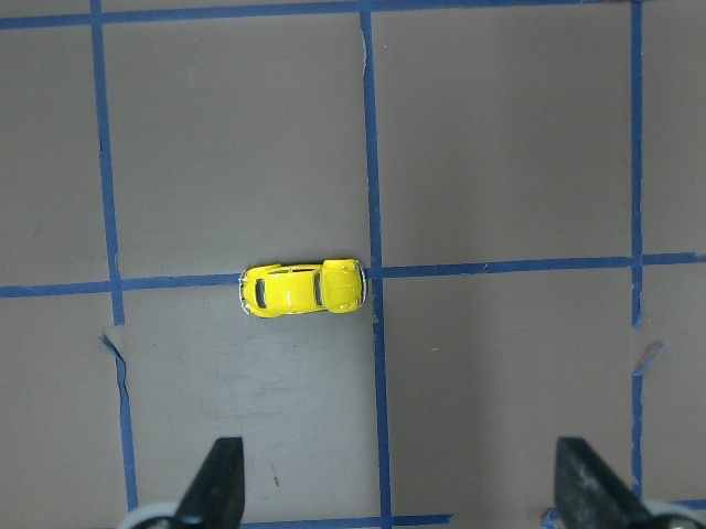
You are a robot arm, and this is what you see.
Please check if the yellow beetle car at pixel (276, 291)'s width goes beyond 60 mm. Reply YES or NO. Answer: NO.
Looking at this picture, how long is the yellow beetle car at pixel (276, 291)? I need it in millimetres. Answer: About 112 mm.
